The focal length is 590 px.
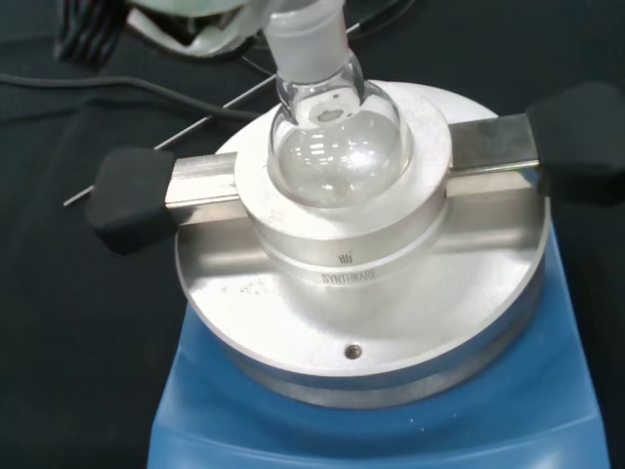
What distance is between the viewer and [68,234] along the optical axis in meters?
0.375

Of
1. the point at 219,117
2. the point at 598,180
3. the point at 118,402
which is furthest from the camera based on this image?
the point at 219,117

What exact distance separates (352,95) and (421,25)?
0.281 m

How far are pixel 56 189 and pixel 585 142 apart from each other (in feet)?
1.090

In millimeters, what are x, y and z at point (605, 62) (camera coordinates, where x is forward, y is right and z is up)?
(388, 187, 112)

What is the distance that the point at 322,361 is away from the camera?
197 millimetres

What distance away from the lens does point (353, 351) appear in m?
0.202

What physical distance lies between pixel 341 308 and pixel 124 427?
5.81 inches

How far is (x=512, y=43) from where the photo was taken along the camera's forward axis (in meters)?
0.414

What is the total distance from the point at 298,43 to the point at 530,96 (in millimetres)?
255

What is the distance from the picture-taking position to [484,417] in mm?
210

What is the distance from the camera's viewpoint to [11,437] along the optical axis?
29.8 cm

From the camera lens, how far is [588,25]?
41.1 centimetres

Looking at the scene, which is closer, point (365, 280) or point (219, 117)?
point (365, 280)

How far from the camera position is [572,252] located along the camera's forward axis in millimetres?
314

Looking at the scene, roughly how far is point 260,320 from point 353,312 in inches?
1.30

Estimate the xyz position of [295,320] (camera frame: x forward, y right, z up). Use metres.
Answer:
(0.208, -0.007, -0.030)

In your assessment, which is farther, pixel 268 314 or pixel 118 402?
pixel 118 402

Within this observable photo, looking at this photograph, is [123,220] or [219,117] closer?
[123,220]

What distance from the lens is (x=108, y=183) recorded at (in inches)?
8.92

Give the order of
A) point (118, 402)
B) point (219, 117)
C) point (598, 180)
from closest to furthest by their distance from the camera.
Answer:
1. point (598, 180)
2. point (118, 402)
3. point (219, 117)

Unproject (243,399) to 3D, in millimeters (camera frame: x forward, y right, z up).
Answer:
(228, -27, -62)

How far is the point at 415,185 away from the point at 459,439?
89 mm
